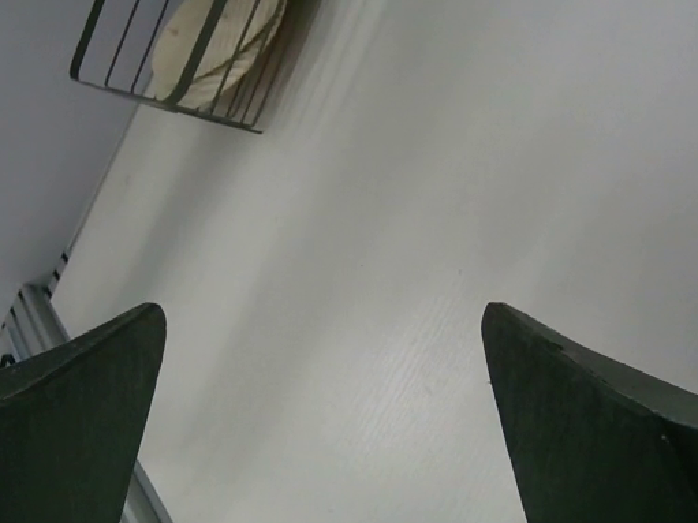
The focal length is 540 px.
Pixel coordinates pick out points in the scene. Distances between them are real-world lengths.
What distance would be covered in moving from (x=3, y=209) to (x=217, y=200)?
42.0 centimetres

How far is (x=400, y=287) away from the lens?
0.371 meters

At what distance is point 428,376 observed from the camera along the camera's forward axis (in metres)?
0.344

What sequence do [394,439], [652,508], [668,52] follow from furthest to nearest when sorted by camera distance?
[394,439], [668,52], [652,508]

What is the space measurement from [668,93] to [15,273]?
0.853m

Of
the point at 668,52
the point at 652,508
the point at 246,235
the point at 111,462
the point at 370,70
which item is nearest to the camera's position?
the point at 652,508

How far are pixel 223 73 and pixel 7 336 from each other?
0.587 metres

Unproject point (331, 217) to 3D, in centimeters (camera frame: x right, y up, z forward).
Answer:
(-1.4, 3.5, 42.7)

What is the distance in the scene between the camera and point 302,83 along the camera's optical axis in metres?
0.488

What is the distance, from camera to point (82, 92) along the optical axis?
2.412ft

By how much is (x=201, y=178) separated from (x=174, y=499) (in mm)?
309

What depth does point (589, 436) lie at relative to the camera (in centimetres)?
9.2

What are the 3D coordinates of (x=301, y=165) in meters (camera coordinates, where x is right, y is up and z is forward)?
(-0.042, 0.083, 0.463)

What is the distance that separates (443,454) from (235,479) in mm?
188

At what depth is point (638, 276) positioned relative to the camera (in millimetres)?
280

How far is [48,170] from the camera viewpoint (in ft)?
2.473

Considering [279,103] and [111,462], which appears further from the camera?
[279,103]

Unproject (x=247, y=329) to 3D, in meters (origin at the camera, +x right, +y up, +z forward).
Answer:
(-0.087, -0.058, 0.459)

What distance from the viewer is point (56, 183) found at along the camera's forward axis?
30.28 inches

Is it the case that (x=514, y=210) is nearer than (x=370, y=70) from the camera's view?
Yes

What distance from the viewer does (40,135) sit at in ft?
2.388

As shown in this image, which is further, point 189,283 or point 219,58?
point 189,283

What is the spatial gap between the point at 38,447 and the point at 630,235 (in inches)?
11.34
